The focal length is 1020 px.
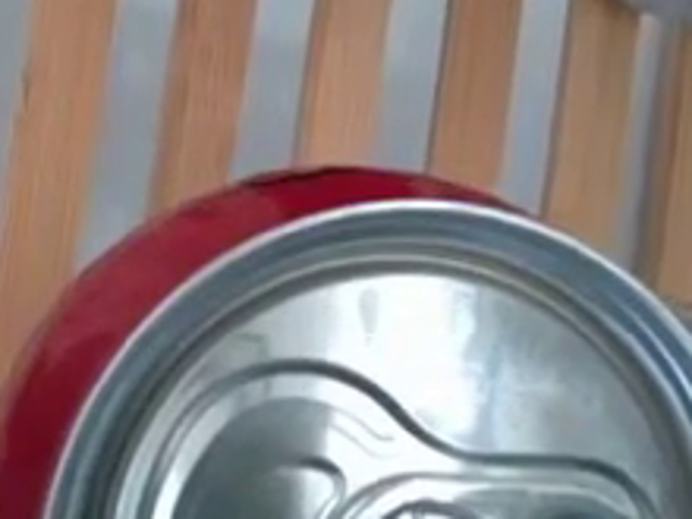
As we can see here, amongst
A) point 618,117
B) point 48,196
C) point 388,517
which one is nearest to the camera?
point 388,517

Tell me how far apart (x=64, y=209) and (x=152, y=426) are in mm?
119

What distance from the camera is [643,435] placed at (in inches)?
3.19

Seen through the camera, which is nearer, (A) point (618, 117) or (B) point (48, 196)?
(B) point (48, 196)

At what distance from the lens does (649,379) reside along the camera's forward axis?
0.08 metres

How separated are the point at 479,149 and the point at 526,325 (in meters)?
0.14

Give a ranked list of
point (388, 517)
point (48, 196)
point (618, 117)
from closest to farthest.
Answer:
point (388, 517), point (48, 196), point (618, 117)

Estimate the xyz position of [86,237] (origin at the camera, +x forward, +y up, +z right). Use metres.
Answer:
(0.186, 0.004, -0.048)

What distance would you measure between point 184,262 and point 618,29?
17.1cm

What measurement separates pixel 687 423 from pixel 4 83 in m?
0.14

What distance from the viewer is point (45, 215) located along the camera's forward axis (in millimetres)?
182

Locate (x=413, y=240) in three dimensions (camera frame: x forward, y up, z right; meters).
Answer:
(0.077, 0.001, 0.005)

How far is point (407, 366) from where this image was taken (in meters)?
0.08

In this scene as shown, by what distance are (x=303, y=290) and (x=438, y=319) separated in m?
0.01

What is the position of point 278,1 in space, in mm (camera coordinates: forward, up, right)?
(203, 50, -14)

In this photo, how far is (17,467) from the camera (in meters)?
0.08

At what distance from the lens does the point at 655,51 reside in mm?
231

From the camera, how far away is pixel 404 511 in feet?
0.25

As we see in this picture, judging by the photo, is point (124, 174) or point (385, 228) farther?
point (124, 174)

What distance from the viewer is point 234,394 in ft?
0.24

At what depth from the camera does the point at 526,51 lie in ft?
0.73
